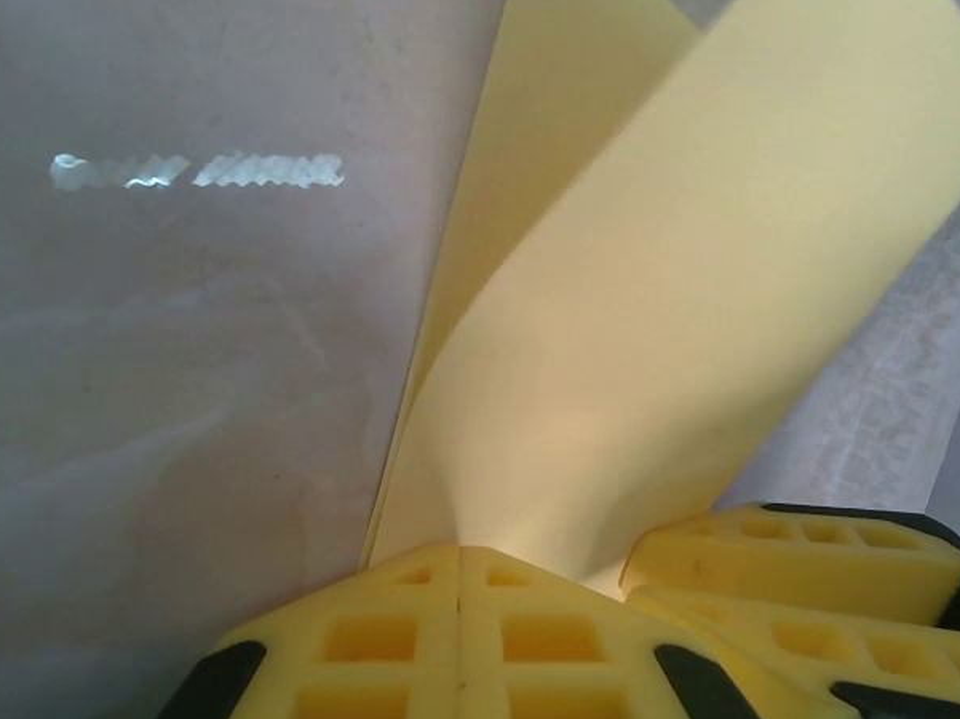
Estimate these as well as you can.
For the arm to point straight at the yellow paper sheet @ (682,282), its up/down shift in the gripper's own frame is 33 mm up.
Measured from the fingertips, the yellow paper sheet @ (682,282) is 65 mm away.
